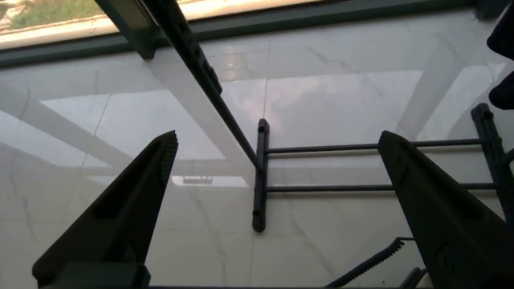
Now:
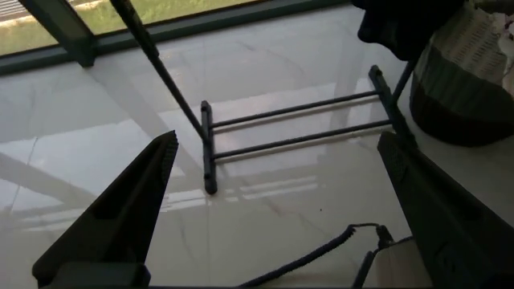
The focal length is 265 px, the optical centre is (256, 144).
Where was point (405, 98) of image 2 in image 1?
out of view
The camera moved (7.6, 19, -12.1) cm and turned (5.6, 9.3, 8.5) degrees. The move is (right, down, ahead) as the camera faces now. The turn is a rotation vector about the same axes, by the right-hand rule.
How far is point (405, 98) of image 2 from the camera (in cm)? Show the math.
Same point in image 1: out of view, so can't triangulate
Depth by eye ≈ 102.1 cm
